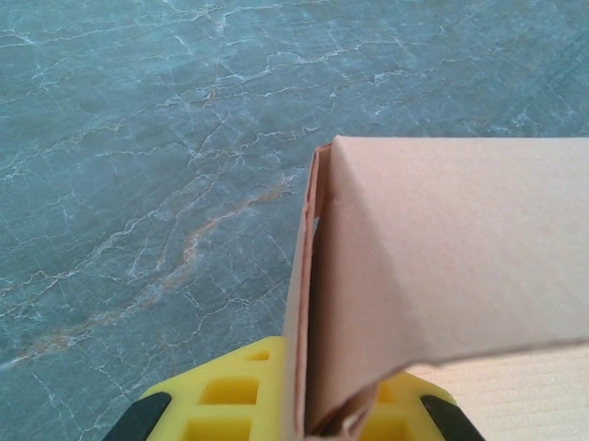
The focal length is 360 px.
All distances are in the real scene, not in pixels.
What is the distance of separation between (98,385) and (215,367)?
0.12m

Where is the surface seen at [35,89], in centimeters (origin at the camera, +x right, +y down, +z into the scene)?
(-16.2, -8.4, 22.8)

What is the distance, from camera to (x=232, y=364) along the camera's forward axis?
75mm

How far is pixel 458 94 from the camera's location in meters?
0.33

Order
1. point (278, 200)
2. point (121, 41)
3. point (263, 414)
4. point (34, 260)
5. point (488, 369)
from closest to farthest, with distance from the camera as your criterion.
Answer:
point (263, 414)
point (488, 369)
point (34, 260)
point (278, 200)
point (121, 41)

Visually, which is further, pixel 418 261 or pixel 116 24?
pixel 116 24

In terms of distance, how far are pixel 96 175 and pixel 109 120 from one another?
0.140ft

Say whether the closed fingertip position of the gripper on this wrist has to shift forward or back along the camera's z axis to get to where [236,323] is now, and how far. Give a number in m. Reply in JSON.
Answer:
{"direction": "forward", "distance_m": 0.096}

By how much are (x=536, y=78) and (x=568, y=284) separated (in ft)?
1.32

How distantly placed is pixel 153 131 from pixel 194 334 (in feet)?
0.43

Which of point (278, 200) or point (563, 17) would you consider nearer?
point (278, 200)

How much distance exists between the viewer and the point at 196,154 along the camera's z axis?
232mm

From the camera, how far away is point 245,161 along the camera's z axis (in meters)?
0.24

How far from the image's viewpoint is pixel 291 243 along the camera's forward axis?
0.717ft

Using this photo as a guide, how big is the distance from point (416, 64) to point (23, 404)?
1.205 feet

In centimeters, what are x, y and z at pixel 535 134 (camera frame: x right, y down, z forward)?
(22.1, -7.8, 32.3)

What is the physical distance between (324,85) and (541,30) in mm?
315

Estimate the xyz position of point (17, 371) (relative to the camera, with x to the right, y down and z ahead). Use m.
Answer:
(-0.121, 0.067, 0.159)

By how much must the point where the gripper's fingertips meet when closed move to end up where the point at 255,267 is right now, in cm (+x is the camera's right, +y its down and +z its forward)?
(-2.1, -0.8, 11.2)

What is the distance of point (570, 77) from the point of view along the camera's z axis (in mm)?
383

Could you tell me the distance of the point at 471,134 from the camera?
30.3 cm

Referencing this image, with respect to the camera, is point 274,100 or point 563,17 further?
point 563,17

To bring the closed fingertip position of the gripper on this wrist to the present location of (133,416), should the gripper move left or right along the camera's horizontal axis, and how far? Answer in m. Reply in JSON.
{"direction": "left", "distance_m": 0.026}

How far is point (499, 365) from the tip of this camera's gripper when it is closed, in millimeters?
98

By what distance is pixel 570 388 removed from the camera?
14.8cm

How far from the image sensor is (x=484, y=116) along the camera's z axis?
12.56 inches

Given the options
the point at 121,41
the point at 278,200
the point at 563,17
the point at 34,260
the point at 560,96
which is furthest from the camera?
the point at 563,17
